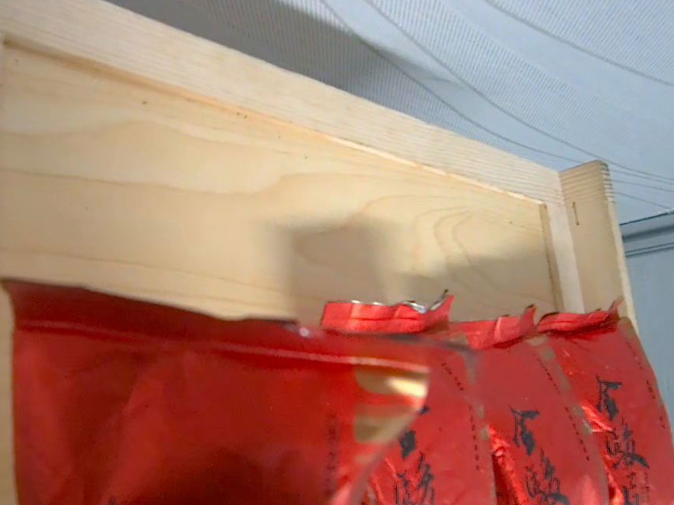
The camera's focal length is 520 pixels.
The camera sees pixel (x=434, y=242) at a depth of 22.1 cm.
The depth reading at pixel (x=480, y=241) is 24.3 cm.
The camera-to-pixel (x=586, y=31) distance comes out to 36.7 cm.
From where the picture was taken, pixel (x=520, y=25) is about 35.1 cm away.
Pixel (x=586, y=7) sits 34.5 cm from the camera.
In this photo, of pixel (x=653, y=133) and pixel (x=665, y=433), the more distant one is pixel (x=653, y=133).
